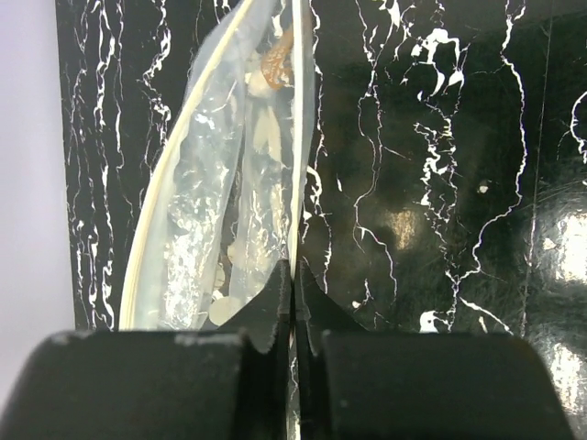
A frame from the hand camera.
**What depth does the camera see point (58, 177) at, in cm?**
Its depth is about 54 centimetres.

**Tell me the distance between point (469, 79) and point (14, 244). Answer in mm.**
Close to 620 millimetres.

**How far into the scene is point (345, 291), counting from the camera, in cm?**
29 centimetres from the camera.

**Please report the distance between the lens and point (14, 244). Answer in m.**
It's 0.53 metres away.

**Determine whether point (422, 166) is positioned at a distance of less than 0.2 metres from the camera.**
No.

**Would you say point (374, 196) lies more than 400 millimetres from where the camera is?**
No.

